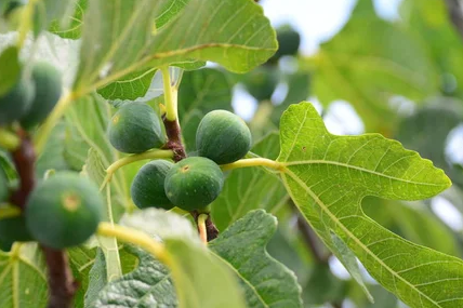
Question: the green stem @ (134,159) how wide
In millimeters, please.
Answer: 3 mm

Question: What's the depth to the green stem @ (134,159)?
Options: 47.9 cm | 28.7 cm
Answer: 47.9 cm

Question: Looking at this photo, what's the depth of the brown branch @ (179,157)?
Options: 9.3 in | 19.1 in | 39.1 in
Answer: 19.1 in

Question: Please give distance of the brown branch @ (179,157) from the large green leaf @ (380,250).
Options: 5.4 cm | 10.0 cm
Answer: 10.0 cm

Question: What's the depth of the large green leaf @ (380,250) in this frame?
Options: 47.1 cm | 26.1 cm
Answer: 47.1 cm

